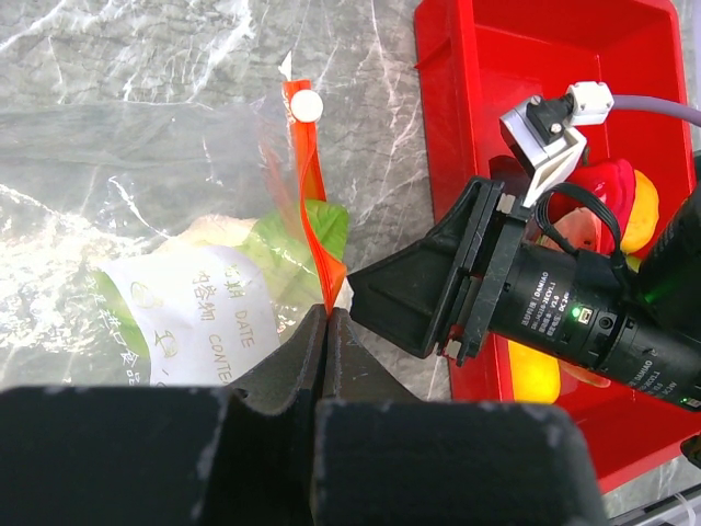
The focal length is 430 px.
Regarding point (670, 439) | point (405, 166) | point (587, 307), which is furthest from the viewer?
point (670, 439)

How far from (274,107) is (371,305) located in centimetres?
16.7

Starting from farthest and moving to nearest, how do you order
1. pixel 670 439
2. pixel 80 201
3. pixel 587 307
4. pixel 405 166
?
pixel 670 439, pixel 405 166, pixel 80 201, pixel 587 307

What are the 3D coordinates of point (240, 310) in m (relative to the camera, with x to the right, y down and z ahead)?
(-0.053, 0.022, 0.210)

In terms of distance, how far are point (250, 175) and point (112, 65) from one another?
10.8cm

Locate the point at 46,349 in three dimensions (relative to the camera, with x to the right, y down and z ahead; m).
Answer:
(-0.175, 0.048, 0.245)

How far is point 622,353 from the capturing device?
20.4cm

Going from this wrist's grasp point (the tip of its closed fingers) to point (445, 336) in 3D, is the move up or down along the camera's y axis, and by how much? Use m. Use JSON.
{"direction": "down", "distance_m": 0.021}

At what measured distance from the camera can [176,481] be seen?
30mm

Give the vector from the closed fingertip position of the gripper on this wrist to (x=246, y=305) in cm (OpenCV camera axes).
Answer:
(-4.4, 0.2, 6.0)

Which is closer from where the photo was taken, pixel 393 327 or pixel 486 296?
pixel 486 296

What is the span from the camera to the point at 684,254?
160mm

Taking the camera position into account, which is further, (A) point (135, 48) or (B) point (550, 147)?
(A) point (135, 48)

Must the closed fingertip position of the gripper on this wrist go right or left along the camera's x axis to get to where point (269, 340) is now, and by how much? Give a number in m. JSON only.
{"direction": "left", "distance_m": 0.033}

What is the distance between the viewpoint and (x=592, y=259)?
223 millimetres

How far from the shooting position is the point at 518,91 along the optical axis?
1.398 feet

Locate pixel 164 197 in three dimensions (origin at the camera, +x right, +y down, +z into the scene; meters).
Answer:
(-0.120, -0.044, 0.279)

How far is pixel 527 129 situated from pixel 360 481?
0.809 ft

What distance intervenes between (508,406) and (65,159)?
297 millimetres

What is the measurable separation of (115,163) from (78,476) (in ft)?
0.920

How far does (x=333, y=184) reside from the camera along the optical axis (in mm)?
333

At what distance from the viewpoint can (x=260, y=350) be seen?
210 mm

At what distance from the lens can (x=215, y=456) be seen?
0.116ft

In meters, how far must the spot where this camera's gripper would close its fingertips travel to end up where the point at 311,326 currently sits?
0.028

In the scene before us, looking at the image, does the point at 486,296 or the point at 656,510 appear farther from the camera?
the point at 656,510

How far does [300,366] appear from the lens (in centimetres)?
9.2

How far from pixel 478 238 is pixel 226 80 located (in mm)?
209
